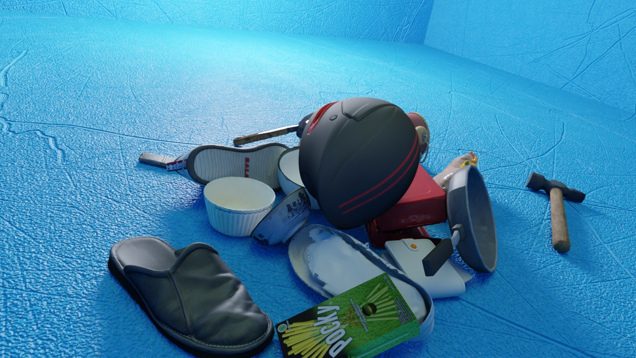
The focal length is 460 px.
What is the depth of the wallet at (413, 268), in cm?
70.8
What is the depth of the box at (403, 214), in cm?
81.6
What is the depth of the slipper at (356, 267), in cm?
62.5
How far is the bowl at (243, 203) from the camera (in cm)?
75.0
